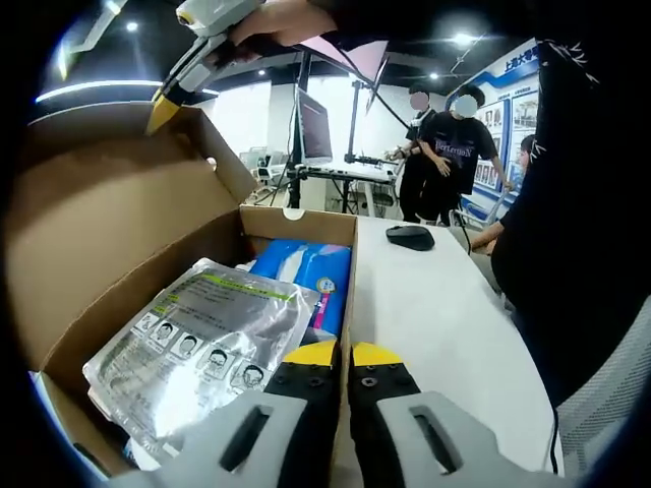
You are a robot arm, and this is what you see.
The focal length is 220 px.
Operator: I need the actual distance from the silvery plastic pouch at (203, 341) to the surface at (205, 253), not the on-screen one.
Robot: About 12.2 cm
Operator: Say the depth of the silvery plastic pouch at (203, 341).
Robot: About 9.7 cm
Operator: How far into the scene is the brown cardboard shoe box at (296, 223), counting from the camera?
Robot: About 24.9 cm
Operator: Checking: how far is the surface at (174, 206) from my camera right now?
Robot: About 16.1 cm
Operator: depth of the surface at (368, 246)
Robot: About 38.4 cm
